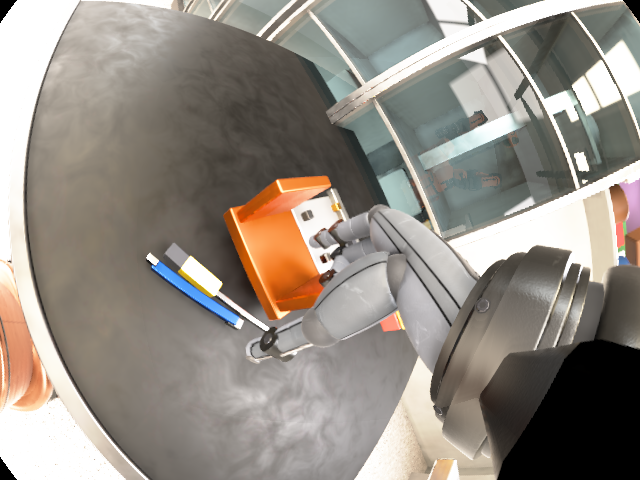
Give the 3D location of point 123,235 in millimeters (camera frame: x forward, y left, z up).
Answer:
(212, 238, 5)

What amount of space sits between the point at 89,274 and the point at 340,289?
0.915 ft

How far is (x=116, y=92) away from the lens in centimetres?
22.0

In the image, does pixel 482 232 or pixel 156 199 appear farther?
pixel 482 232

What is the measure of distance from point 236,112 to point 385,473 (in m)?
2.92

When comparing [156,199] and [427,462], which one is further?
[427,462]

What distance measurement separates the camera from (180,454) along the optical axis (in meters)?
0.16

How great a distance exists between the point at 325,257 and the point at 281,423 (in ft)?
0.94

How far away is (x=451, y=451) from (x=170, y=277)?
357.6 centimetres

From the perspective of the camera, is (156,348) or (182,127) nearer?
(156,348)

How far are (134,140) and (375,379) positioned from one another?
673 mm

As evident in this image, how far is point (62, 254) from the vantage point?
5.66 inches

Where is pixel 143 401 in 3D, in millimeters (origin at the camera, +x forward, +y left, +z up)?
(164, 199, -183)

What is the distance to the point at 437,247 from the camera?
0.07 m

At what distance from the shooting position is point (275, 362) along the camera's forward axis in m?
0.32

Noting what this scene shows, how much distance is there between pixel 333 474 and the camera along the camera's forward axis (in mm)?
291

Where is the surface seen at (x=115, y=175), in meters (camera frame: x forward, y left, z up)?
(0.215, 0.270, 0.085)

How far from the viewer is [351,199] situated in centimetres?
65.6

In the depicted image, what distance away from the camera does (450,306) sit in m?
0.06

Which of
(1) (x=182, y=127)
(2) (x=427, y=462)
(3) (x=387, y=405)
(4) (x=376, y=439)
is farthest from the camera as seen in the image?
(2) (x=427, y=462)

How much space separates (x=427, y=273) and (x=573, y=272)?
0.04 metres

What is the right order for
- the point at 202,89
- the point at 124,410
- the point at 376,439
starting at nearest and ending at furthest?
the point at 124,410, the point at 202,89, the point at 376,439

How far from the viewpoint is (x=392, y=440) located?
167.4cm
